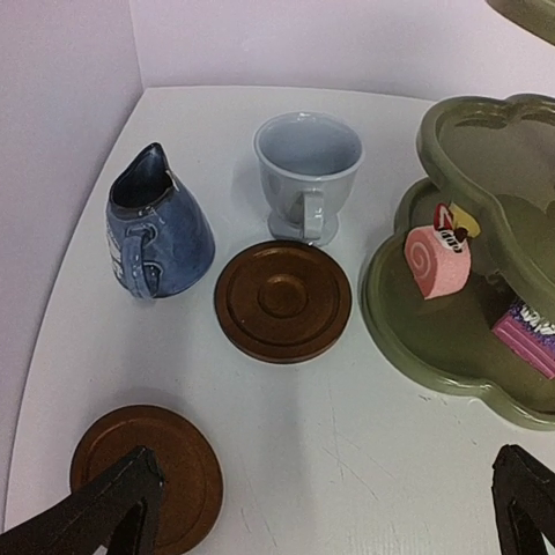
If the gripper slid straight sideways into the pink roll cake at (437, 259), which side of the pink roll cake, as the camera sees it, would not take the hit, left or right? Right
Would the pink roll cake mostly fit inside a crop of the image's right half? Yes
